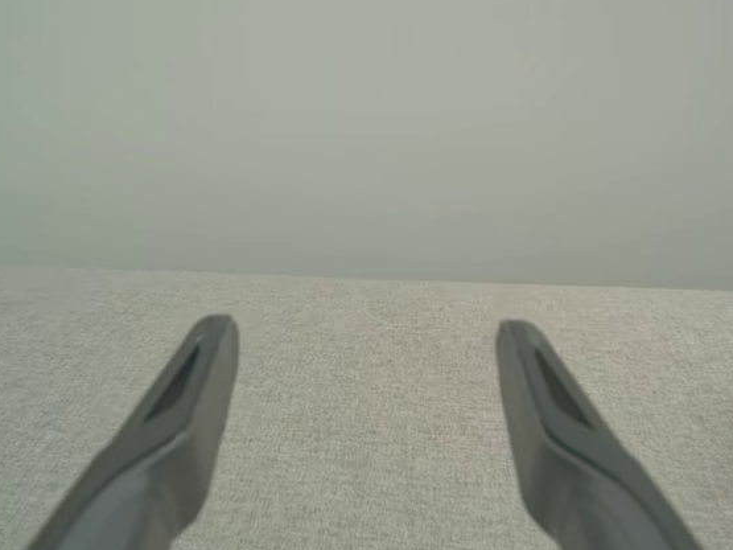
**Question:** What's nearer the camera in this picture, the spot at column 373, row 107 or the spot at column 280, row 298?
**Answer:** the spot at column 280, row 298

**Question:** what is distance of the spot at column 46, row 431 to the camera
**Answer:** approximately 310 mm

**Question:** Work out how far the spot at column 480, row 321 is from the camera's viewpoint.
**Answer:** approximately 409 mm

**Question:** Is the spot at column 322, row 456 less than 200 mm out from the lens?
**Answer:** no

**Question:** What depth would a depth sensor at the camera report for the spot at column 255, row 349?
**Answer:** approximately 372 mm

